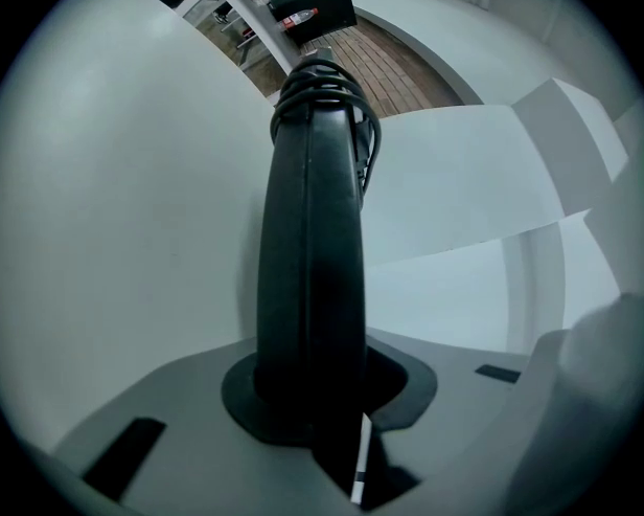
The spot at pixel (437, 177) to the spot at pixel (375, 217), how far?
A) 0.021 m
B) 0.043 m
C) 0.191 m
D) 0.091 m
C)
The spot at pixel (374, 267) to the spot at pixel (399, 227), how far?
A) 0.111 m
B) 0.052 m
A)
The spot at pixel (438, 249) to the spot at pixel (427, 132), how far?
A) 1.276 m
B) 0.326 m
C) 0.645 m
D) 2.525 m
B)
Along the viewing direction, how far away is the spot at pixel (438, 249)?
A) 0.066 m
B) 0.313 m
C) 0.144 m
D) 0.683 m
B)
